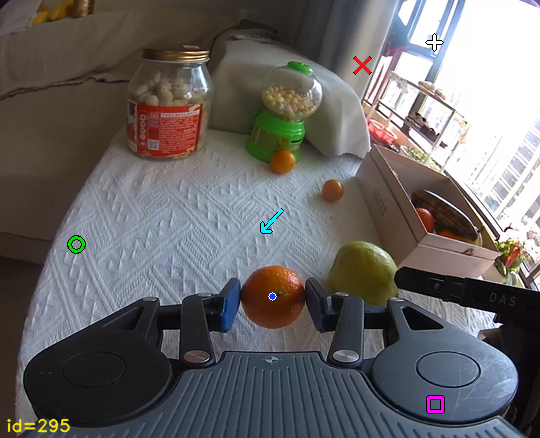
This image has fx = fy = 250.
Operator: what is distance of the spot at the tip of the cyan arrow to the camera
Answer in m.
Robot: 0.261 metres.
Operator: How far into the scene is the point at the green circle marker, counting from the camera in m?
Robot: 0.182 metres.
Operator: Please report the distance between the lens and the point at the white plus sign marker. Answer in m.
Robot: 1.665 metres.
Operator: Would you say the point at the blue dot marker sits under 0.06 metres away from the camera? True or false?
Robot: False.
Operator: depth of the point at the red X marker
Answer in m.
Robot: 0.493 metres.
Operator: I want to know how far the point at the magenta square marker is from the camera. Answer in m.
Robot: 0.037 metres.
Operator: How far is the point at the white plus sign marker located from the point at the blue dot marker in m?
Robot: 2.955 metres.
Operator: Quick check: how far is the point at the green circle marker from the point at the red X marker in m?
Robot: 0.646 metres.
